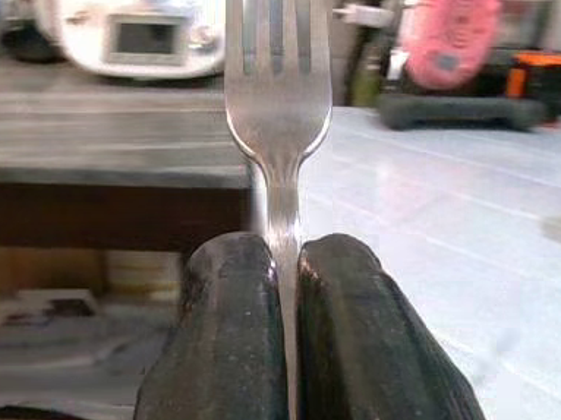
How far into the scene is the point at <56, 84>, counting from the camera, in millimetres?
868 millimetres.
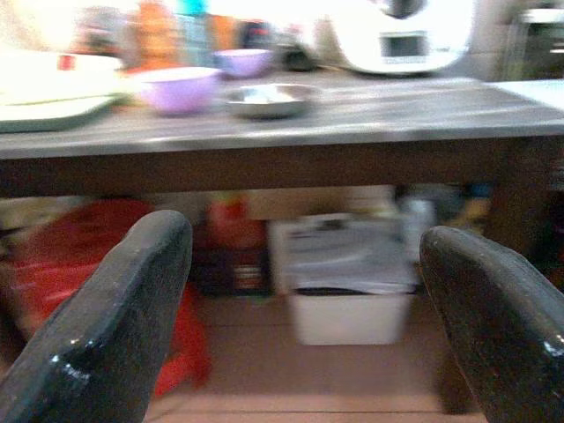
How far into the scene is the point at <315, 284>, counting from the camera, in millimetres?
901 millimetres.
